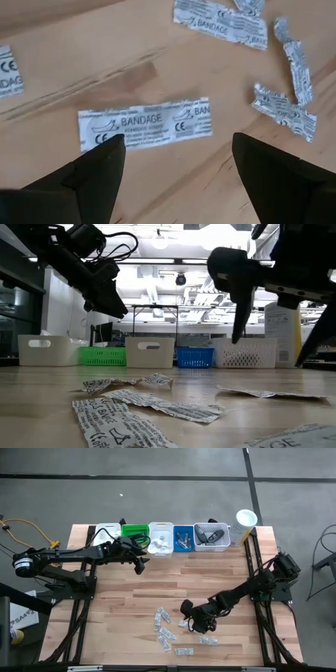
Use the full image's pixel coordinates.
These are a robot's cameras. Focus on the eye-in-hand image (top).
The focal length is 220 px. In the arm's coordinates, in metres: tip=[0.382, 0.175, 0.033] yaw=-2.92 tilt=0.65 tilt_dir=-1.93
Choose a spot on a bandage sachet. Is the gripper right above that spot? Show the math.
Bandage sachet: at (144, 123)
Going straight down, the gripper lands at: (157, 140)
Offset right in the picture ≈ -0.010 m
Offset up in the picture ≈ 0.010 m
Picture right, in the arm's axes = (cos(yaw), sin(yaw)) = (cos(-2.92), sin(-2.92)) = (-0.976, -0.220)
Picture up, in the arm's axes = (-sin(yaw), cos(yaw)) = (0.220, -0.976)
Move = offset right × picture right + offset up × picture up = -0.010 × (-0.976, -0.220) + 0.010 × (0.220, -0.976) = (0.012, -0.008) m
New position = tip + move = (0.382, 0.175) + (0.012, -0.008) = (0.394, 0.167) m
Length of the move = √(0.012² + (-0.008)²) = 0.014 m
Lined up (within 0.02 m)? 0.014 < 0.02, so yes
